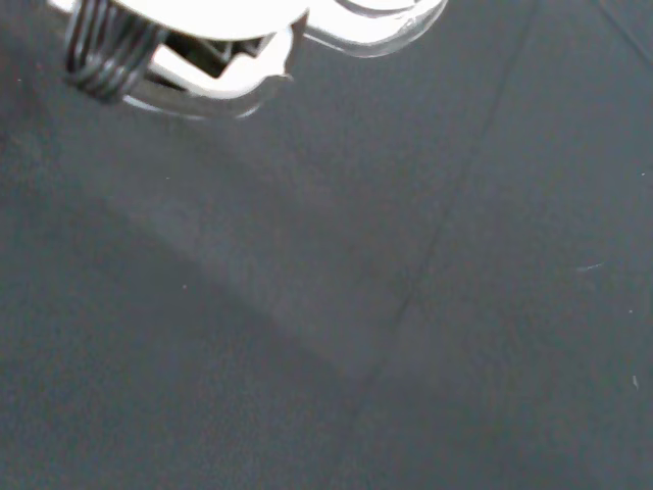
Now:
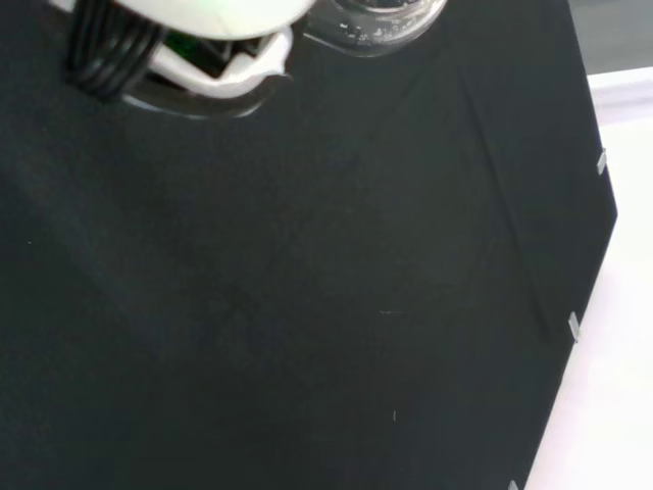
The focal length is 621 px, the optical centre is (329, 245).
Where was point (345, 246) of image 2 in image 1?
[500, 216]
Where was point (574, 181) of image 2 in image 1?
out of view
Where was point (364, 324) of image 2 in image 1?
[553, 294]
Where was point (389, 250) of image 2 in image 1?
[555, 207]
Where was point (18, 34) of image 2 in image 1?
[104, 110]
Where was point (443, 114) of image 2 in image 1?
[569, 44]
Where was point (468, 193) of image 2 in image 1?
[633, 118]
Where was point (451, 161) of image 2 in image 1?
[598, 90]
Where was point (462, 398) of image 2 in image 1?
out of view
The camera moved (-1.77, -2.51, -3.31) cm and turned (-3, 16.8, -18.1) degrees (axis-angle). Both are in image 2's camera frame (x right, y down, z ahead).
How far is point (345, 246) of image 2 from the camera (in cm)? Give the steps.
Same point in image 1: (500, 216)
Lens distortion: small
Corrected for the turn = (500, 216) rotated by (3, -16.8, 18.1) degrees = (322, 210)
Disparity in y = 210 - 246 = -36 px
Pixels from centre = 210 - 245 = -35 px
Depth = (focal length * move down - pixels from centre * move ahead) / disparity = (621 * (-2.51) - (-35) * (-3.31)) / (-36) = (-1558.71 - 115.85) / (-36) = -1674.56 / (-36) = 46.5 cm
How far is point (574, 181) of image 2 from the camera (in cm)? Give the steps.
Same point in image 1: out of view, so can't triangulate
Depth: about 84.6 cm
